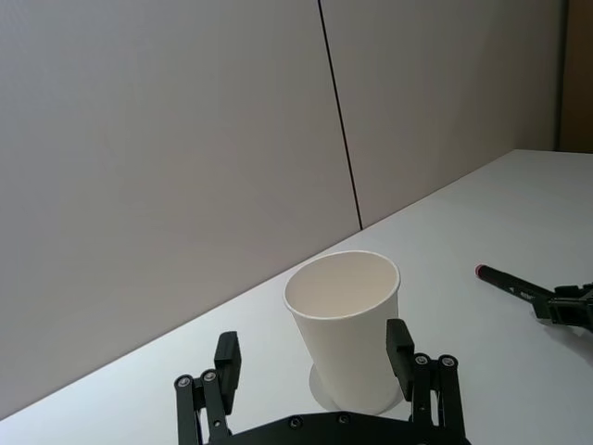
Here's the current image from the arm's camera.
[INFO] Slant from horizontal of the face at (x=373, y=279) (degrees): 79°
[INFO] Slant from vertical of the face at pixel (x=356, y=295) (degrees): 9°
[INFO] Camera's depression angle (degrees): 24°
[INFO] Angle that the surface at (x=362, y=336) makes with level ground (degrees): 85°
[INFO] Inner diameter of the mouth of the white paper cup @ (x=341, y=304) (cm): 8 cm
